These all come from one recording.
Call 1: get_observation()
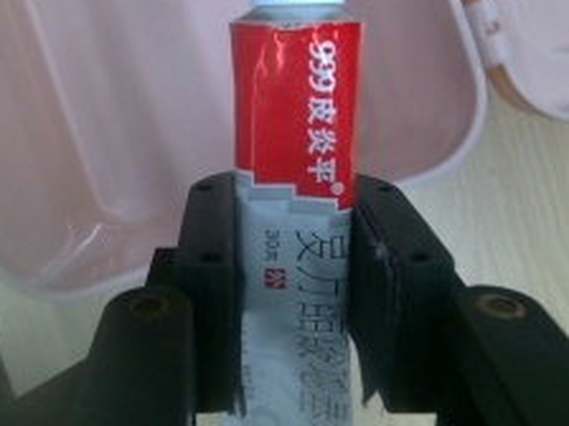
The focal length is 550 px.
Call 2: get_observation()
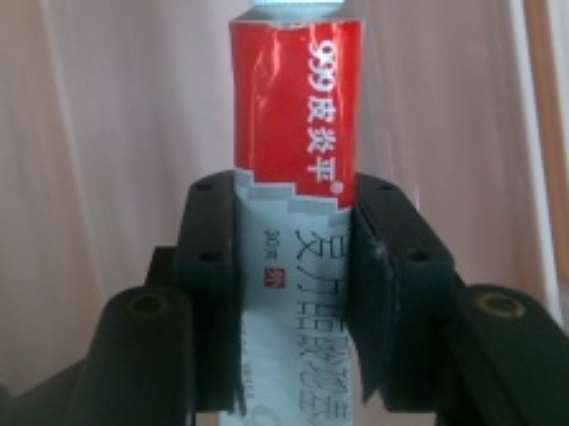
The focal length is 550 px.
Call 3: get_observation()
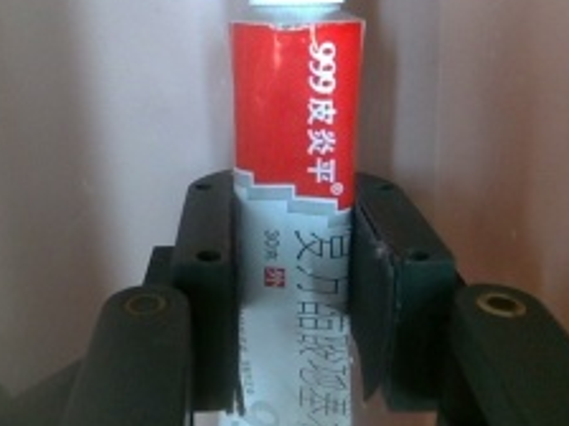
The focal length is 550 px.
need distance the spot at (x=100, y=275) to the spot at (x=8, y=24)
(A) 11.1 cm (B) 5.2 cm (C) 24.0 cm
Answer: B
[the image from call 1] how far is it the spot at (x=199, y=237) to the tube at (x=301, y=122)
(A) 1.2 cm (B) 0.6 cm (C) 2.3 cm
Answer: C
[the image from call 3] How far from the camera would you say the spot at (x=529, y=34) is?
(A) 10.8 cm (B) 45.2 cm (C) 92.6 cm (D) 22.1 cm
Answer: A
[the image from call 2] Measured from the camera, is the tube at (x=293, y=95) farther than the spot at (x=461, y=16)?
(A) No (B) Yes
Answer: A
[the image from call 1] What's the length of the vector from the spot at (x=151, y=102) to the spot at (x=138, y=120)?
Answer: 1.1 cm
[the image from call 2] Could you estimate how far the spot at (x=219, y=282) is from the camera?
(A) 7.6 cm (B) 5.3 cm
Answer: A
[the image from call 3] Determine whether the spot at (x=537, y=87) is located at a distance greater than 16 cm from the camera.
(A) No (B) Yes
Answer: A
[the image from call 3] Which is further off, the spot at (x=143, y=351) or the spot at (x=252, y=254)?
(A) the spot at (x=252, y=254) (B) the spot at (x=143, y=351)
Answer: A
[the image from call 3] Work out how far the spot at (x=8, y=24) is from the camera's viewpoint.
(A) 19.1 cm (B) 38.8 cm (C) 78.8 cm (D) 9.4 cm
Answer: D
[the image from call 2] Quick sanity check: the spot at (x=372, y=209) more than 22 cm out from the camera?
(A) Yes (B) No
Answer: B
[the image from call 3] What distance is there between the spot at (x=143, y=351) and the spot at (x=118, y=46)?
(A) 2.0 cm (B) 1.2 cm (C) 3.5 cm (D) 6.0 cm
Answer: D
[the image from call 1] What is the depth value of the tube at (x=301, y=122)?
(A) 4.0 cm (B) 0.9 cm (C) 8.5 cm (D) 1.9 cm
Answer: C
